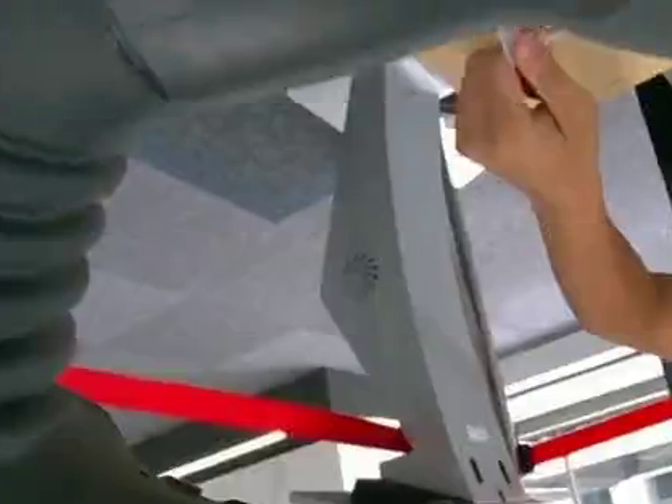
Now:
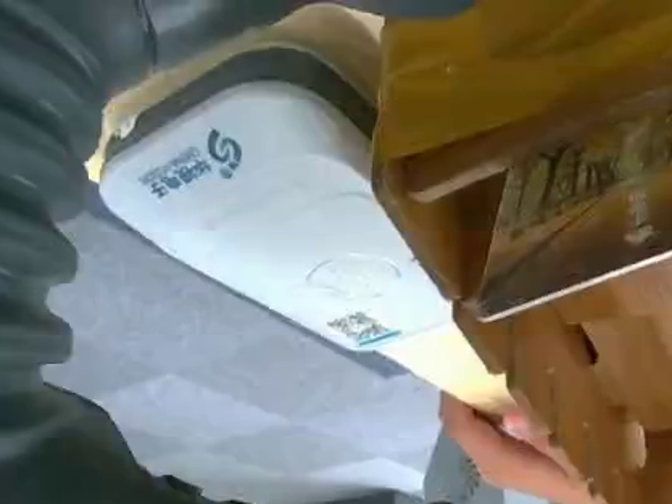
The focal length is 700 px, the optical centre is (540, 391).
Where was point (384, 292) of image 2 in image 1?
out of view
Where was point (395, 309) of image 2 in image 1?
out of view
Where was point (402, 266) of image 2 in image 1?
out of view
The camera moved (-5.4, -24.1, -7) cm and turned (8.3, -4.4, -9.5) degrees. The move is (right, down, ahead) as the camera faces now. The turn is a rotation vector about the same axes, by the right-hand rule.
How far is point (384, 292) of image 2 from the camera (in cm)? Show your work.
In image 1: out of view, so can't triangulate
Depth by eye ≈ 25.6 cm
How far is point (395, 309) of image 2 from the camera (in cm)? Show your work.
In image 1: out of view, so can't triangulate
Depth by eye ≈ 26.7 cm
